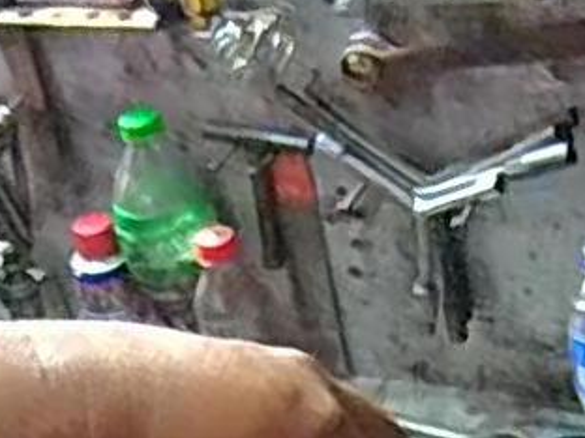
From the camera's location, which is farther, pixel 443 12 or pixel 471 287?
pixel 471 287

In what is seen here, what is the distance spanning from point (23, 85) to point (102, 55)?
91 millimetres

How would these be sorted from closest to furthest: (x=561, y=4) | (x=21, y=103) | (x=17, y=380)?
(x=17, y=380), (x=561, y=4), (x=21, y=103)

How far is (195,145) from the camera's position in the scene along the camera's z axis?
1.007 metres

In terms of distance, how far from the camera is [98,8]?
0.960 m

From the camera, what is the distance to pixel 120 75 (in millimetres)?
1022

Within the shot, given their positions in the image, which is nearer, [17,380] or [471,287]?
[17,380]

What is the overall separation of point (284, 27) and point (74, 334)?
0.550 metres

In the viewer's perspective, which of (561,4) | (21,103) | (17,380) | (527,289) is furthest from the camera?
(21,103)

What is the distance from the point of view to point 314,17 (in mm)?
902

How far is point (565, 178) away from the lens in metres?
0.888

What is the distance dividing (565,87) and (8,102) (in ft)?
1.615

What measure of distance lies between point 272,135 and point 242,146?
2.8cm

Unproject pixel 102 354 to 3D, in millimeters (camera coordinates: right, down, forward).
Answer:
(-58, 42, 382)

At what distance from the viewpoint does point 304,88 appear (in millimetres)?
927

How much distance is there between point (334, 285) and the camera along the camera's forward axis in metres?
1.034

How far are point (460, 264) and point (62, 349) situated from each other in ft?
2.033

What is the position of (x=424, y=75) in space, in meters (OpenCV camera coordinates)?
(0.095, -0.103, 0.878)

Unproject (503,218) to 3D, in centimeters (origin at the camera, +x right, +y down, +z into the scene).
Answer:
(16.2, -0.1, 93.0)

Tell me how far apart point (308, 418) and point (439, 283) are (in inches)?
21.25

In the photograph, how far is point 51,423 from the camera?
1.178 ft

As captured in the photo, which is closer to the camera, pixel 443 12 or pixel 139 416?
pixel 139 416

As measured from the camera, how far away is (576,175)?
0.884 meters
